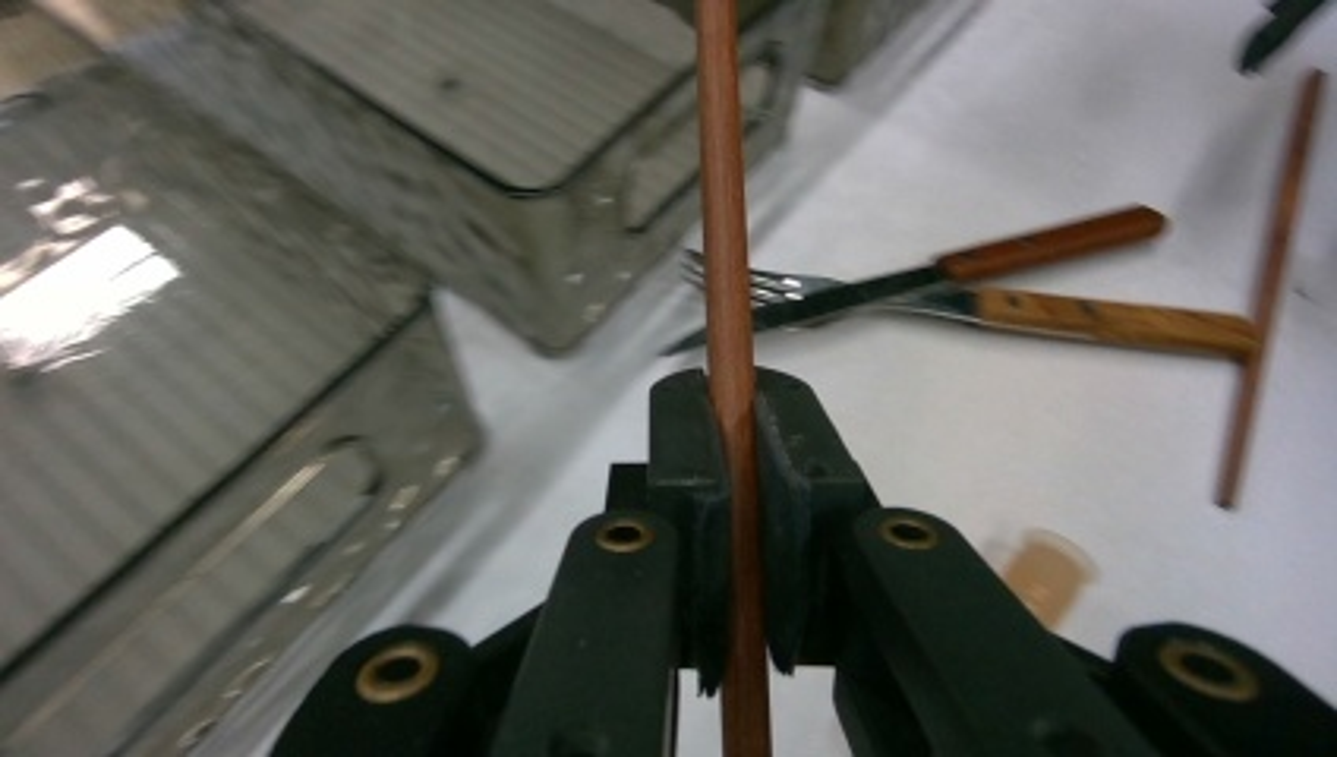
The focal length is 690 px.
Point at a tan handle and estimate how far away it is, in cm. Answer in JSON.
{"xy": [1120, 323], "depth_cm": 23.4}
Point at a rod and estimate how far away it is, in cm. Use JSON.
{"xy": [745, 698], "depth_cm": 8.6}
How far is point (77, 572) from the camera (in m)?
0.185
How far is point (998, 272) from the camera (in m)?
0.245
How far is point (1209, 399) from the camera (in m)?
0.233
